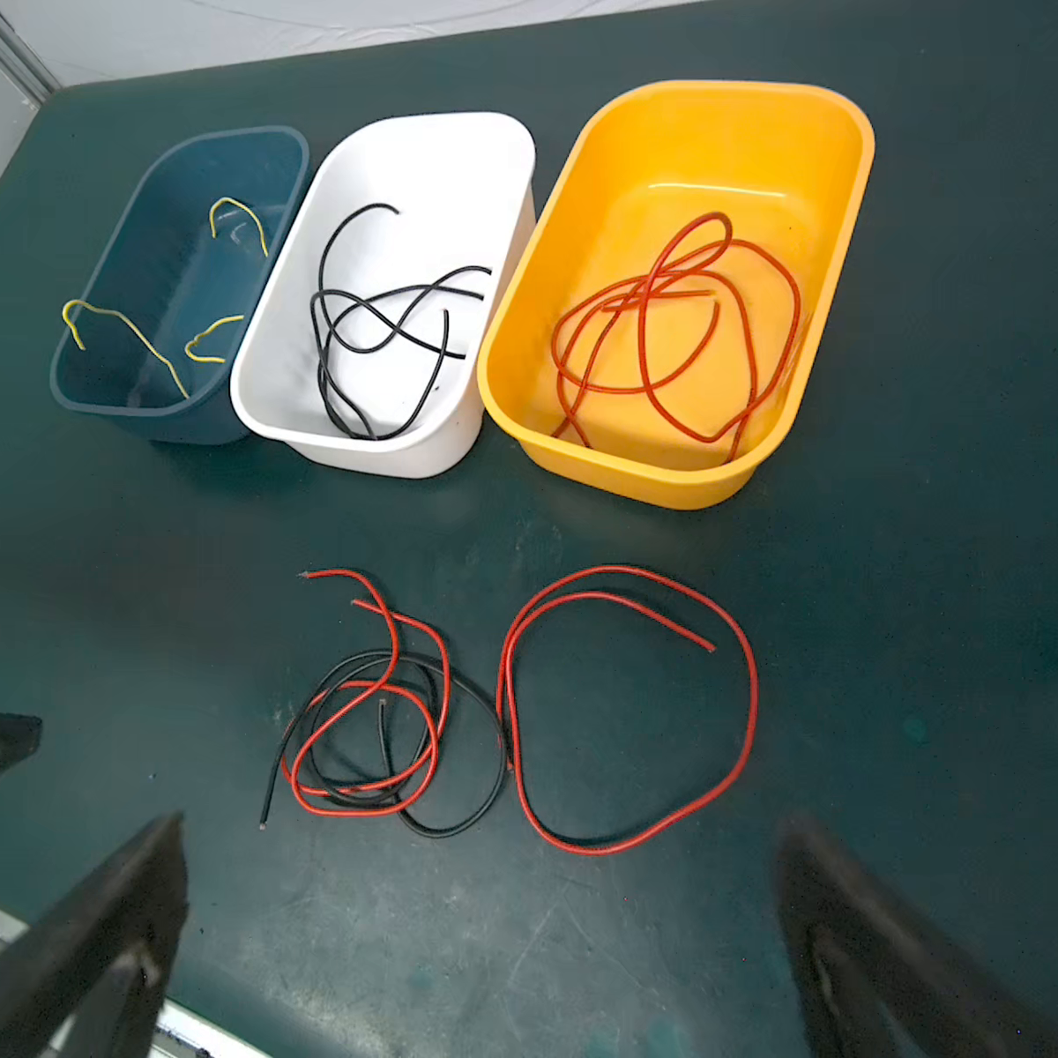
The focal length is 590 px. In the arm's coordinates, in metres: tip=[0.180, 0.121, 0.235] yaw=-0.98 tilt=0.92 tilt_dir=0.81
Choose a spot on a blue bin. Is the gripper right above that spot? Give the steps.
Blue bin: pixel (145, 424)
Going straight down, the gripper lands at: (601, 814)
Offset right in the image ≈ -0.290 m
Offset up in the image ≈ 0.232 m
Image right, in the arm's axes = (cos(yaw), sin(yaw)) = (cos(-0.98), sin(-0.98)) = (0.557, -0.830)
Image up, in the arm's axes = (-sin(yaw), cos(yaw)) = (0.830, 0.557)
Move = offset right × image right + offset up × image up = -0.290 × (0.557, -0.830) + 0.232 × (0.830, 0.557) = (0.031, 0.370) m
New position = tip + move = (0.180, 0.121) + (0.031, 0.370) = (0.211, 0.491) m
Distance to move = √(0.031² + 0.370²) = 0.371 m
Lined up (within 0.02 m)? 0.371 ≥ 0.02, so no
